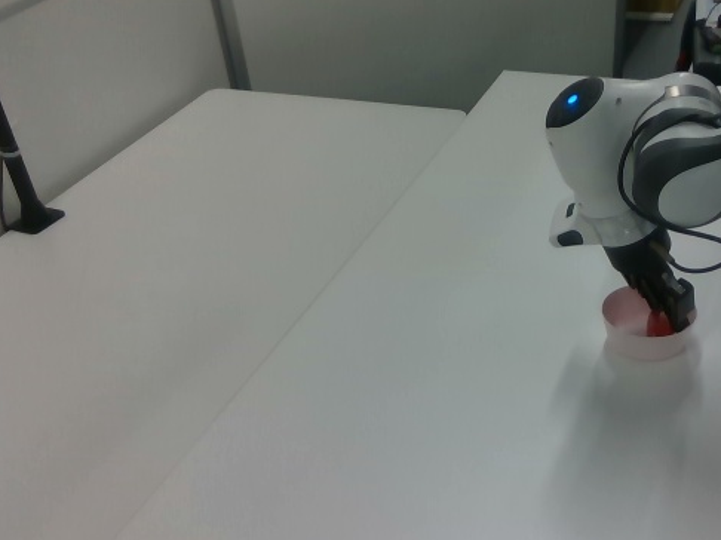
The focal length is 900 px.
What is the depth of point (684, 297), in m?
1.046
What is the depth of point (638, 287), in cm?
111.9
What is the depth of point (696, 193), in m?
0.844
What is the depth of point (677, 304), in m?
1.046
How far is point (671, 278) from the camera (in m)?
1.053
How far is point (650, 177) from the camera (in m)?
0.856
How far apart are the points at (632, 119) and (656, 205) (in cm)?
11.0
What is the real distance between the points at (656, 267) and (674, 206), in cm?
19.4
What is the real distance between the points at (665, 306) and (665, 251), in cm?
8.2
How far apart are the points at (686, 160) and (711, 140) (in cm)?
3.0
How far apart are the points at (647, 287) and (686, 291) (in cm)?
5.1
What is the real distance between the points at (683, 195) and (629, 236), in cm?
15.6
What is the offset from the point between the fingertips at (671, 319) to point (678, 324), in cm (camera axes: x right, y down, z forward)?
-0.1, 0.5, -4.1
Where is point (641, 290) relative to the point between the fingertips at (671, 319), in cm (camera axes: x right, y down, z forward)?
-4.3, -3.7, -2.4
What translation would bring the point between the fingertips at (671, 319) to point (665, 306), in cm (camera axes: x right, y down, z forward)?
-2.2, -1.6, -6.1
